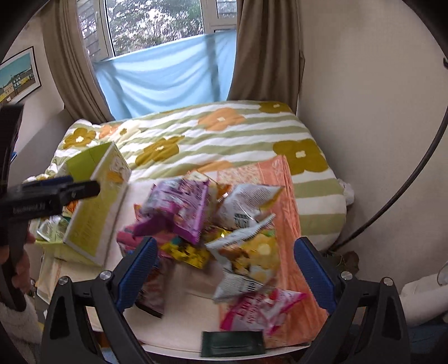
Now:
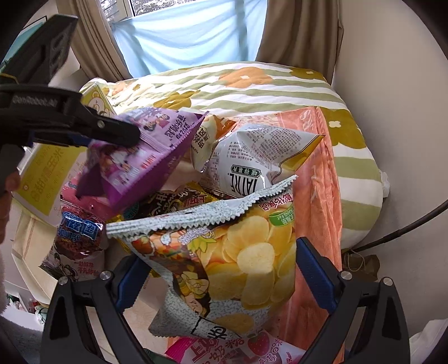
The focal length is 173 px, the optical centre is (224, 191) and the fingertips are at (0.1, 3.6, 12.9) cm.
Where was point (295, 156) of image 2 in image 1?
[268, 202]
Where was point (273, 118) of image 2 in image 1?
[254, 168]
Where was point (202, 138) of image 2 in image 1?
[207, 199]
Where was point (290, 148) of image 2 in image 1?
[264, 198]
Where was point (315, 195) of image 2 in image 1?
[285, 218]
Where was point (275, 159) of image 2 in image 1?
[257, 206]
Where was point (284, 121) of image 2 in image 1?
[262, 170]
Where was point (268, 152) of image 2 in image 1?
[253, 203]
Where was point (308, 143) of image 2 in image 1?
[274, 194]
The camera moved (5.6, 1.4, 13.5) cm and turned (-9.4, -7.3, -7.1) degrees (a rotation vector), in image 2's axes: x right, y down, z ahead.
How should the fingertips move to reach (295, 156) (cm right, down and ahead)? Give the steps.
Same point in image 1: (268, 202)
Lens distortion: too large to triangulate
Depth by eye ~ 16.1 cm
Right of the camera ~ 7.2 cm
Down from the camera ~ -3.5 cm
From the fingertips = (right, down, depth) - fingertips = (7.2, -3.5, 16.1) - (0.1, 3.6, 12.9) = (7.1, -7.1, 3.2) cm
Would the fingertips close on that exact spot? no
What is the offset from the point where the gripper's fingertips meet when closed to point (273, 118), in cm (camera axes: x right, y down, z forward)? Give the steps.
Same point in image 1: (254, 168)
Lens distortion: too large to triangulate
Depth by eye ~ 28.5 cm
Right of the camera ~ 9.0 cm
Down from the camera ~ -13.2 cm
From the fingertips = (right, down, depth) - fingertips = (9.0, -13.2, 28.5) - (0.1, 3.6, 12.9) = (8.9, -16.8, 15.6) cm
Would the fingertips close on that exact spot? no
